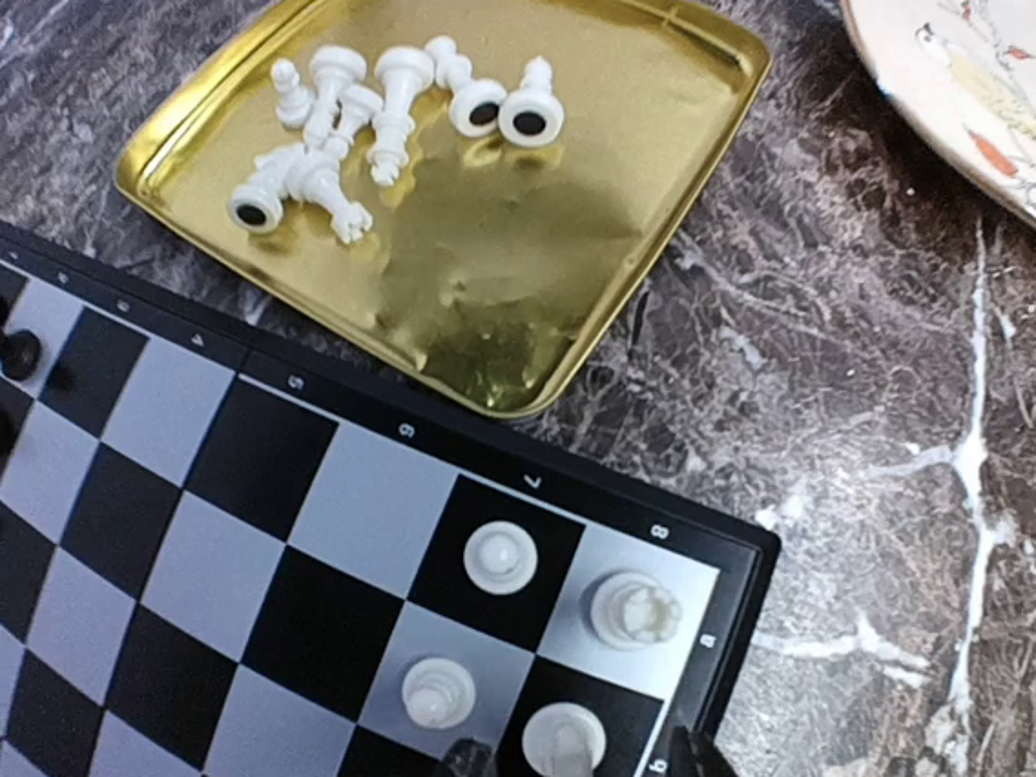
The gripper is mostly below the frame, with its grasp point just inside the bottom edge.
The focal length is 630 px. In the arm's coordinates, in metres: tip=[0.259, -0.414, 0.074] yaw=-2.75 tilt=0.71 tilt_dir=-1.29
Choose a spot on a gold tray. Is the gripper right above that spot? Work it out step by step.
Gold tray: pixel (497, 265)
Where the gripper would land: (566, 724)
Gap right in the picture ≈ -0.017 m
Gap up in the picture ≈ 0.118 m
Picture right, in the arm's axes = (cos(yaw), sin(yaw)) = (cos(-2.75), sin(-2.75)) = (-0.924, -0.382)
Picture up, in the arm's axes = (-sin(yaw), cos(yaw)) = (0.382, -0.924)
Move = gap right × picture right + gap up × picture up = -0.017 × (-0.924, -0.382) + 0.118 × (0.382, -0.924) = (0.061, -0.103) m
Target = tip + move = (0.259, -0.414) + (0.061, -0.103) = (0.320, -0.517) m
Length of the move = √(0.061² + (-0.103)²) = 0.120 m
Lined up (within 0.02 m)? 0.120 ≥ 0.02, so no
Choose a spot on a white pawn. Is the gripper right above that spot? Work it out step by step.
White pawn: pixel (476, 101)
Where the gripper would land: (566, 724)
Gap right in the picture ≈ -0.025 m
Gap up in the picture ≈ 0.167 m
Picture right, in the arm's axes = (cos(yaw), sin(yaw)) = (cos(-2.75), sin(-2.75)) = (-0.924, -0.382)
Picture up, in the arm's axes = (-sin(yaw), cos(yaw)) = (0.382, -0.924)
Move = gap right × picture right + gap up × picture up = -0.025 × (-0.924, -0.382) + 0.167 × (0.382, -0.924) = (0.087, -0.145) m
Target = tip + move = (0.259, -0.414) + (0.087, -0.145) = (0.346, -0.559) m
Length of the move = √(0.087² + (-0.145)²) = 0.169 m
Lined up (within 0.02 m)? 0.169 ≥ 0.02, so no
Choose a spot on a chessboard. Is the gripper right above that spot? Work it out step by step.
Chessboard: pixel (241, 515)
Where the gripper would land: (566, 724)
Gap right in the picture ≈ -0.077 m
Gap up in the picture ≈ 0.045 m
Picture right, in the arm's axes = (cos(yaw), sin(yaw)) = (cos(-2.75), sin(-2.75)) = (-0.924, -0.382)
Picture up, in the arm's axes = (-sin(yaw), cos(yaw)) = (0.382, -0.924)
Move = gap right × picture right + gap up × picture up = -0.077 × (-0.924, -0.382) + 0.045 × (0.382, -0.924) = (0.088, -0.012) m
Target = tip + move = (0.259, -0.414) + (0.088, -0.012) = (0.347, -0.426) m
Length of the move = √(0.088² + (-0.012)²) = 0.089 m
Lined up (within 0.02 m)? 0.089 ≥ 0.02, so no
